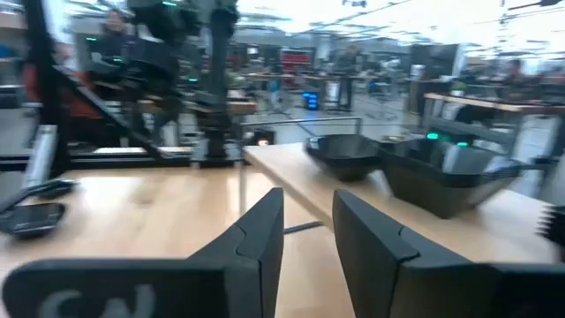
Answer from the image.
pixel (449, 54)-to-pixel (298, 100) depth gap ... 1.4 meters
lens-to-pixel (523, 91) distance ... 2.4 meters
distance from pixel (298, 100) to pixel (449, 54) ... 2.1 meters
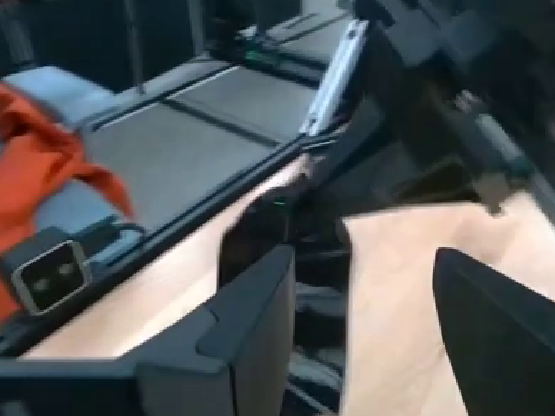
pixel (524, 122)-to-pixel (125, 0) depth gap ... 2.2 meters
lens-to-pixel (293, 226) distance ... 0.2 meters
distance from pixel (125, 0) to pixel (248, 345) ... 2.6 meters
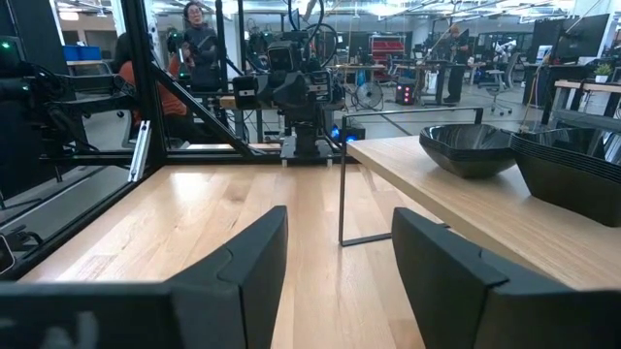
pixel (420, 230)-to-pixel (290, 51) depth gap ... 0.5 meters
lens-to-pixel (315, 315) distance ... 0.3 meters
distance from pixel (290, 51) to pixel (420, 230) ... 0.5 meters
